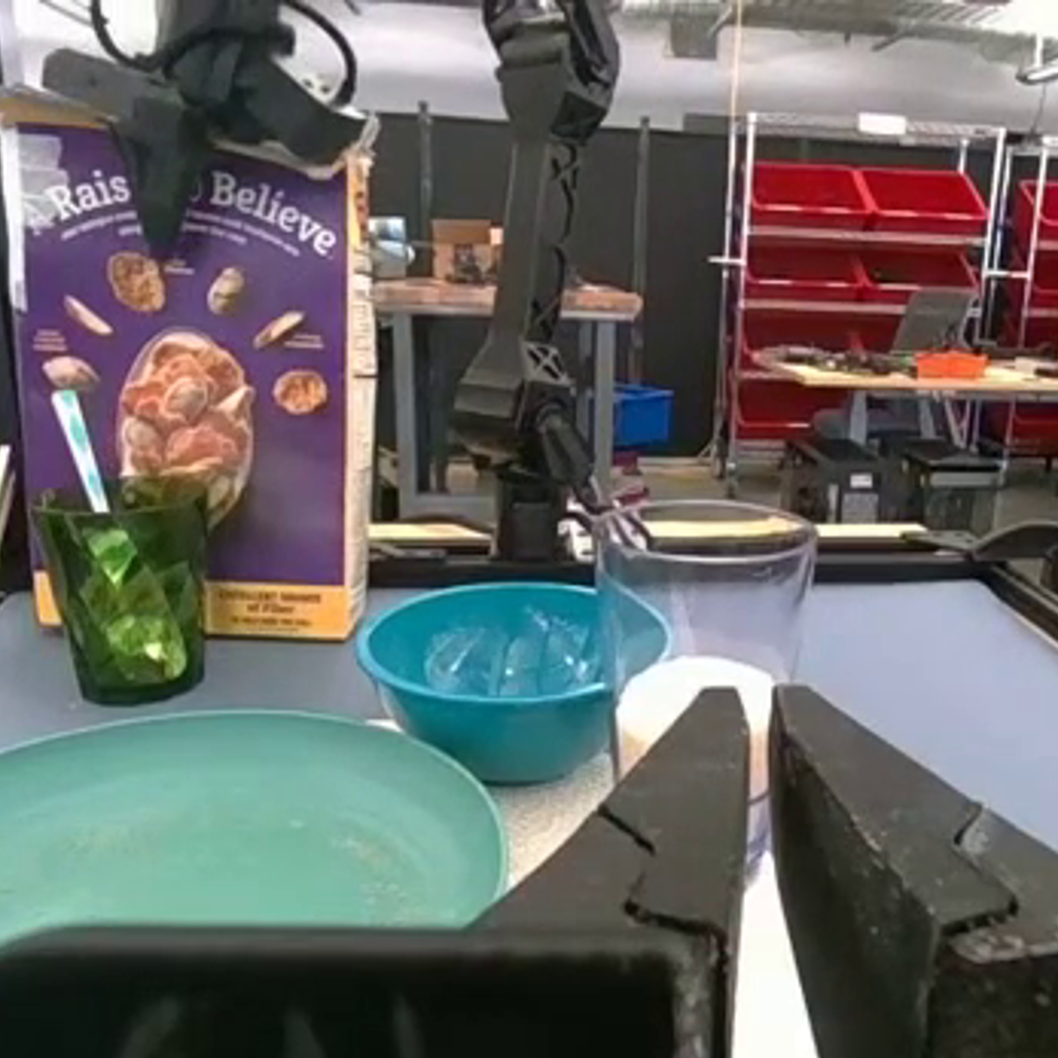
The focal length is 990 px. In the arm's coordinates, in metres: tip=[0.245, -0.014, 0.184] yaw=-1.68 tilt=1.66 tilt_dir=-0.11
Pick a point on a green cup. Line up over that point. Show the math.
Green cup: at (123, 596)
Spot straight below the gripper: below the image
Gap right in the image ≈ -0.258 m
Gap up in the image ≈ 0.338 m
Image right, in the arm's axes = (cos(yaw), sin(yaw)) = (cos(-1.68), sin(-1.68)) = (-0.109, -0.994)
Image up, in the arm's axes = (-sin(yaw), cos(yaw)) = (0.994, -0.109)
Move = gap right × image right + gap up × image up = -0.258 × (-0.109, -0.994) + 0.338 × (0.994, -0.109) = (0.364, 0.220) m
Goal = tip + move = (0.245, -0.014) + (0.364, 0.220) = (0.609, 0.206) m
Length of the move = √(0.364² + 0.220²) = 0.425 m
Lined up before moving (within 0.02 m)? 0.425 ≥ 0.02, so no
